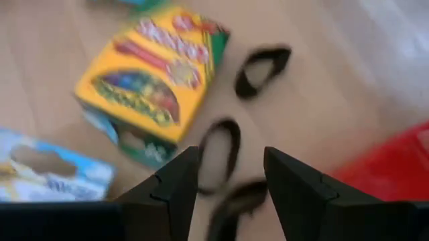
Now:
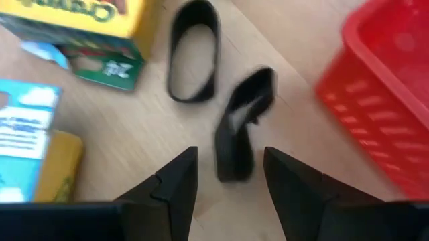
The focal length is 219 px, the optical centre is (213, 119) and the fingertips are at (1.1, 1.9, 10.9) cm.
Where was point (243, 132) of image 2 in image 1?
[234, 220]
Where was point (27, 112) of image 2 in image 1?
[87, 182]
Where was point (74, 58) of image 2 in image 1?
[121, 133]
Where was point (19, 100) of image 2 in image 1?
[84, 172]
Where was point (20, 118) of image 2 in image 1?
[82, 187]
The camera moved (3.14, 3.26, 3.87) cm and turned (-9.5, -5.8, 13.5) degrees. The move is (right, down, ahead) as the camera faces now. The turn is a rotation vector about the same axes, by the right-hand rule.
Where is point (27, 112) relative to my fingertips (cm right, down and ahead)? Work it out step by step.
Same point in image 1: (87, 182)
Lens distortion: small
Corrected for the turn = (87, 182) rotated by (9.5, 5.8, -13.5) degrees = (131, 165)
Shift in x = 131 - 27 = 104 px
Pixels from centre = 131 - 213 = -82 px
Depth = (focal length * move right - pixels from centre * move ahead) / shift = (219 * 3.14 - (-82) * 3.87) / 104 = (687.66 - (-317.34)) / 104 = 1005 / 104 = 9.7 cm
Right of the camera = (x - centre x) * depth / focal length = (27 - 213) * 9.7 / 219 = -8.2 cm
Down from the camera = (y - centre y) * depth / focal length = (112 - 119) * 9.7 / 219 = -0.3 cm
From the fingertips = (right, down, depth) - fingertips = (-8.2, -0.3, 9.7) - (1.1, 1.9, 10.9) = (-9.3, -2.2, -1.2) cm
If I closed now, would that point be between the fingertips? no
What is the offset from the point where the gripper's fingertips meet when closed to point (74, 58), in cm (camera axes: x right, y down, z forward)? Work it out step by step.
Same point in image 1: (121, 133)
Lens distortion: small
Corrected for the turn = (121, 133) rotated by (9.5, 5.8, -13.5) degrees = (148, 115)
Shift in x = 148 - 74 = 74 px
Pixels from centre = 148 - 213 = -65 px
Depth = (focal length * move right - pixels from centre * move ahead) / shift = (219 * 3.14 - (-65) * 3.87) / 74 = (687.66 - (-251.55)) / 74 = 939.21 / 74 = 12.7 cm
Right of the camera: about -8.2 cm
Down from the camera: about -3.6 cm
From the fingertips = (right, down, depth) - fingertips = (-8.2, -3.6, 12.7) - (1.1, 1.9, 10.9) = (-9.3, -5.5, 1.8) cm
If I closed now, would that point be between the fingertips? no
